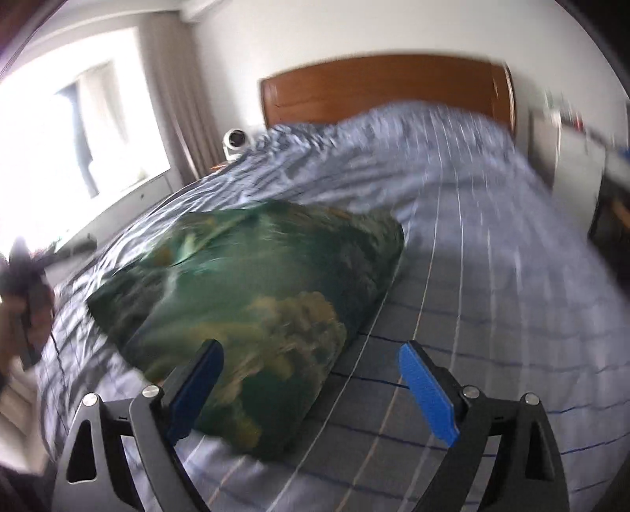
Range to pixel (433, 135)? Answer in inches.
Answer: 34 in
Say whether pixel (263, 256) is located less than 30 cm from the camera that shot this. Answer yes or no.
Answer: yes
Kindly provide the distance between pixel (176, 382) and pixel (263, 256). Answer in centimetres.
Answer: 14 cm
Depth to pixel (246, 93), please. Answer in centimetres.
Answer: 168 cm
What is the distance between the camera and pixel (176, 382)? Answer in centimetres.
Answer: 7 cm
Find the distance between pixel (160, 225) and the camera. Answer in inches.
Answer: 26 in
